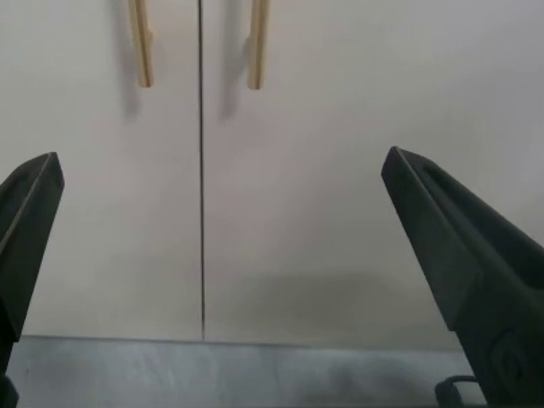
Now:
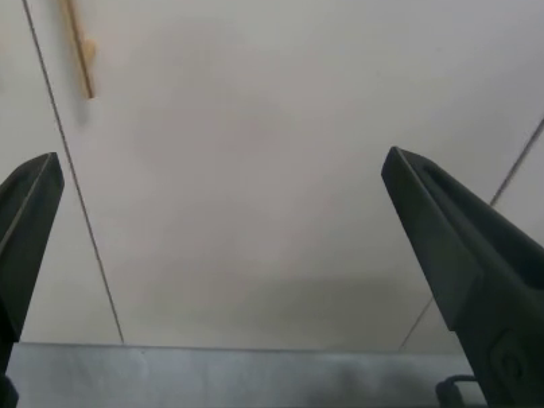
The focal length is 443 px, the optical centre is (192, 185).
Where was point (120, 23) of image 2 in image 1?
[295, 22]
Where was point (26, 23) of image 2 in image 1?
[201, 21]
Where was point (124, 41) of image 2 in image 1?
[294, 39]
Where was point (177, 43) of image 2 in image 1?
[345, 42]
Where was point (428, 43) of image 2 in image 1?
out of view
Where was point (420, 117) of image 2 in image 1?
out of view
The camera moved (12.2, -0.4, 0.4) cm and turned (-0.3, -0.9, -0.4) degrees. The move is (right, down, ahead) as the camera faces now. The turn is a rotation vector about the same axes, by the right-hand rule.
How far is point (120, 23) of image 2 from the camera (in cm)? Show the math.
Same point in image 1: (295, 22)
Lens distortion: small
Without the rotation = (295, 22) rotated by (0.3, 0.9, 0.4) degrees = (304, 19)
Parallax in x = 304 - 120 = 184 px
Pixels from centre = 304 - 192 = 112 px
Depth = (focal length · move right - pixels from centre · move ahead) / parallax = (443 · 12.2 - 112 · 0.4) / 184 = (5404.6 - 44.8) / 184 = 5359.8 / 184 = 29.1 cm
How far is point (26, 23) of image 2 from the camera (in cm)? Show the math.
Same point in image 1: (201, 21)
Lens distortion: small
Without the rotation = (201, 21) rotated by (0.3, 0.9, 0.4) degrees = (209, 18)
Parallax in x = 209 - 26 = 183 px
Pixels from centre = 209 - 192 = 17 px
Depth = (focal length · move right - pixels from centre · move ahead) / parallax = (443 · 12.2 - 17 · 0.4) / 183 = (5404.6 - 6.8) / 183 = 5397.8 / 183 = 29.5 cm
